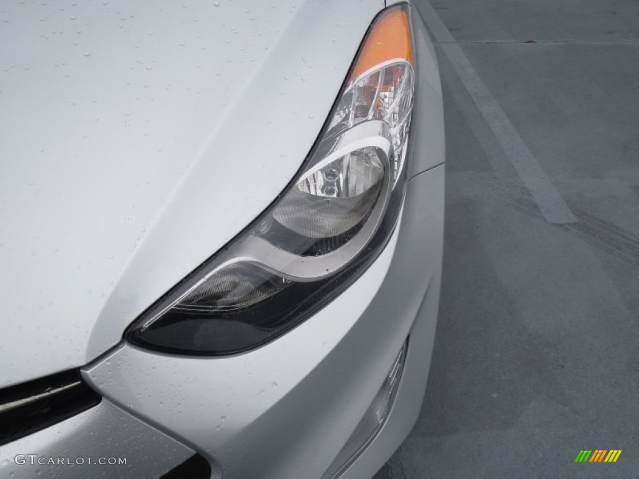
How far away from the viewer does the spot at pixel (60, 168) sit? Roughly is fine.
Answer:
~135 centimetres
How far would I have to move to get from the spot at pixel (126, 375) to the spot at pixel (60, 168) in a straight line? Roughly is fine.
Answer:
~32 centimetres
Estimate how far the spot at pixel (9, 379) lies from the clear headlight cover @ (307, 217) in the physical scene. Roughly is fine.
Answer:
~48 centimetres
